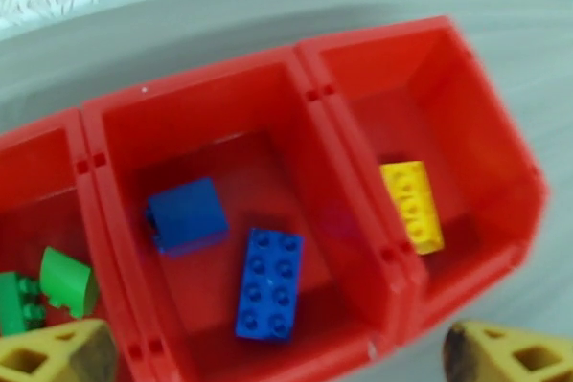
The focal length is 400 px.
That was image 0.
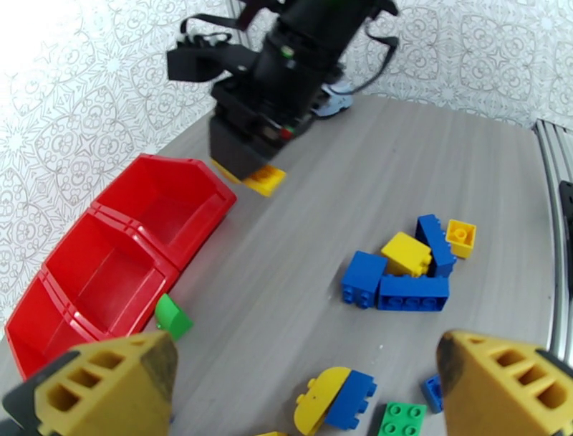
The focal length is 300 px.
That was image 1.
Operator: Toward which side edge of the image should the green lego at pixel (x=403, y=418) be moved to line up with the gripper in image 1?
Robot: Left
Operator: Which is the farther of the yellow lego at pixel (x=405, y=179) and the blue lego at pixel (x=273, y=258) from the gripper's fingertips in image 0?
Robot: The yellow lego
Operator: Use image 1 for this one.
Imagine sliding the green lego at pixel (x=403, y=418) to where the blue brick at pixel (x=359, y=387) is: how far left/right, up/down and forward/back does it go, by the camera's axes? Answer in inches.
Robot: 1.3 inches to the left, 1.0 inches up and 0.7 inches forward
